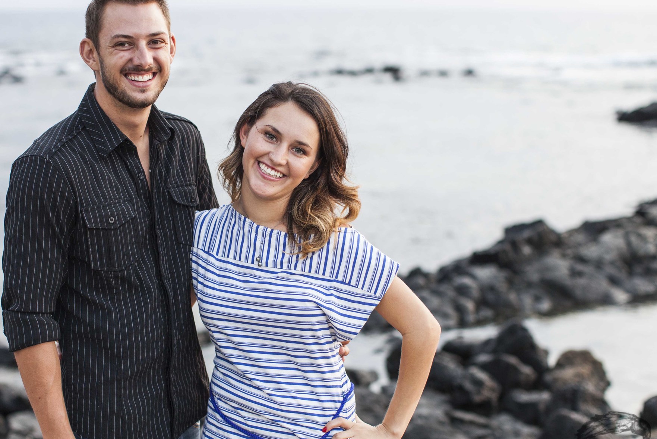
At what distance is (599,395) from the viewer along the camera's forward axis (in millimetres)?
6799

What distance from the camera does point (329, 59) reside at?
58.7 m

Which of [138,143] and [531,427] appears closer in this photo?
[138,143]

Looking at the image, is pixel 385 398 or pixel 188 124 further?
pixel 385 398

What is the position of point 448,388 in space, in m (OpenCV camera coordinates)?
(1.22, 1.72, 7.18)

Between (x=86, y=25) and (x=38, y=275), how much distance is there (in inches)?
37.4

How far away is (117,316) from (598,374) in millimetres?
6307

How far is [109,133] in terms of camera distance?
2272 millimetres

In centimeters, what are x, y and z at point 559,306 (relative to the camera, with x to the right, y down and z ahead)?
(331, 125, 1025)

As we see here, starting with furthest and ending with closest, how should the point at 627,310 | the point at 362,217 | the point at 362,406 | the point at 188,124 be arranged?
the point at 362,217 → the point at 627,310 → the point at 362,406 → the point at 188,124

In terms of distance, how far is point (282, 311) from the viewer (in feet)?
7.16

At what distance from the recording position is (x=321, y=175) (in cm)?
243

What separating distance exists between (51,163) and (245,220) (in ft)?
2.15

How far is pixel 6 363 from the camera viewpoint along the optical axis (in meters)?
7.89

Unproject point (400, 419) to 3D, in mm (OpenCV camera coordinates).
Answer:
(244, 682, 2389)

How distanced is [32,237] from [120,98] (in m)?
0.55

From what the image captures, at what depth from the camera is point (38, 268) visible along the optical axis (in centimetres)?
203

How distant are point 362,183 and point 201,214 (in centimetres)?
1383

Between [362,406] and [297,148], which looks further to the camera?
[362,406]

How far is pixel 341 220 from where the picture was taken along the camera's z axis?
2.36 m

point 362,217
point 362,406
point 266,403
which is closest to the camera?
point 266,403

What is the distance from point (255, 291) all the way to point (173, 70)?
4511 cm

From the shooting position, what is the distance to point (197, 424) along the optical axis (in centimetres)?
261
